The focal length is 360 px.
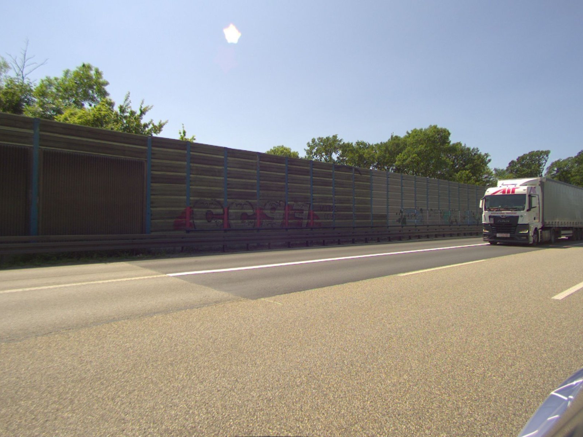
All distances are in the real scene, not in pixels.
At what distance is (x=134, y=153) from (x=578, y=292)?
577 inches

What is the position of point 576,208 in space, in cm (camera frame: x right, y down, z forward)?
(2069, -70, 2748)

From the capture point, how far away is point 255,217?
18.7 m

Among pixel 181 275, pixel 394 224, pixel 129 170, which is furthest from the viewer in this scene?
pixel 394 224

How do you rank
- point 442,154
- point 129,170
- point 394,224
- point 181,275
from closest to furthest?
point 181,275
point 129,170
point 394,224
point 442,154

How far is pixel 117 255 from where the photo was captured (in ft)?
43.0

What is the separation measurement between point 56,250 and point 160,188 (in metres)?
4.93

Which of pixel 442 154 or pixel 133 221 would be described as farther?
pixel 442 154

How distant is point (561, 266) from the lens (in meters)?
11.8

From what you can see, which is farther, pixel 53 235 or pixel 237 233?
pixel 237 233

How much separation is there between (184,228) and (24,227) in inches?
235

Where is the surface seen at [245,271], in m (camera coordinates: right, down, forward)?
(-1.29, 1.41, 9.97)

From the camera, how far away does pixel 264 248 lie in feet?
58.4

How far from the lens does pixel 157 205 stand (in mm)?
15216

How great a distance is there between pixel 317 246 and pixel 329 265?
7.72m

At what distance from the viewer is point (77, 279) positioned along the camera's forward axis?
827cm

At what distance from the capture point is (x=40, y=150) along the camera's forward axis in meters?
12.3

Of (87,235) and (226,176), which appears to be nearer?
(87,235)

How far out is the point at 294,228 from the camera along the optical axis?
20548 mm

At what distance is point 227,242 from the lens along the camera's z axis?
52.0 ft

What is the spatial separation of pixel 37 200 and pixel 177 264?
574cm

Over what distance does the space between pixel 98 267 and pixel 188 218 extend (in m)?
5.88

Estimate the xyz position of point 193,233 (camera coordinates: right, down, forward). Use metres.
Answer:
(-4.13, 0.63, 14.99)
